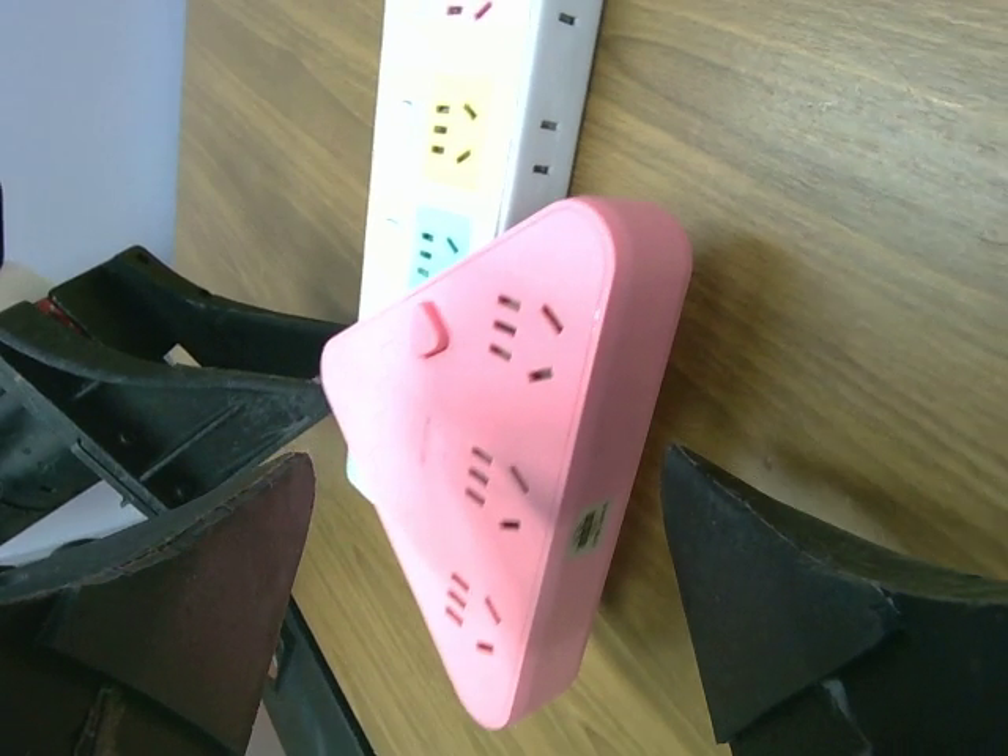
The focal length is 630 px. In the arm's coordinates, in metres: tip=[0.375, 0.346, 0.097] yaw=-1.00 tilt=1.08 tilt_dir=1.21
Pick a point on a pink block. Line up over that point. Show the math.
Pink block: pixel (495, 397)
Going straight down, the gripper lands at: (509, 458)
Error right in the image: about -0.003 m
Error up in the image: about 0.015 m
Image right, in the arm's axes = (cos(yaw), sin(yaw)) = (cos(-1.00), sin(-1.00)) = (0.540, -0.841)
Image up, in the arm's axes = (-sin(yaw), cos(yaw)) = (0.841, 0.540)
Move = error right * image right + error up * image up = -0.003 * (0.540, -0.841) + 0.015 * (0.841, 0.540) = (0.011, 0.011) m
Target = tip + move = (0.375, 0.346) + (0.011, 0.011) = (0.386, 0.357) m
Length of the move = sqrt(0.011^2 + 0.011^2) = 0.016 m
Lined up already (within 0.02 m)? 0.016 < 0.02, so yes
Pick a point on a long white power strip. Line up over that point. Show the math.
Long white power strip: pixel (481, 77)
Going straight down, the gripper lands at: (509, 458)
Error right in the image: about -0.035 m
Error up in the image: about 0.107 m
Image right, in the arm's axes = (cos(yaw), sin(yaw)) = (cos(-1.00), sin(-1.00)) = (0.540, -0.841)
Image up, in the arm's axes = (-sin(yaw), cos(yaw)) = (0.841, 0.540)
Move = error right * image right + error up * image up = -0.035 * (0.540, -0.841) + 0.107 * (0.841, 0.540) = (0.071, 0.087) m
Target = tip + move = (0.375, 0.346) + (0.071, 0.087) = (0.446, 0.433) m
Length of the move = sqrt(0.071^2 + 0.087^2) = 0.112 m
Lined up already (within 0.02 m)? 0.112 >= 0.02, so no
